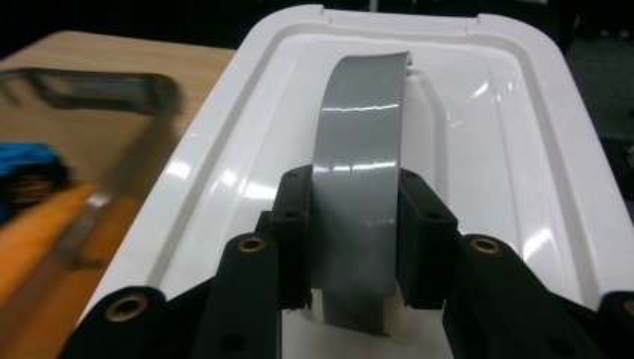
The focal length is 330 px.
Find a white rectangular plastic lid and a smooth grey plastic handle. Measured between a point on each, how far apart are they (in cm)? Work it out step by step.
White rectangular plastic lid: pixel (503, 148), depth ≈ 17.1 cm
Smooth grey plastic handle: pixel (358, 144), depth ≈ 9.8 cm
Offset in the image plane ≈ 8.6 cm
Depth offset = 17.1 - 9.8 = 7.3 cm
Total distance = √(offset in the image plane² + depth offset²) = √(8.6² + 7.3²) = 11.3 cm
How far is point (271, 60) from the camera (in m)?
0.226
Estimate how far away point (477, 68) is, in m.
0.211
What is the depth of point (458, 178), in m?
0.163
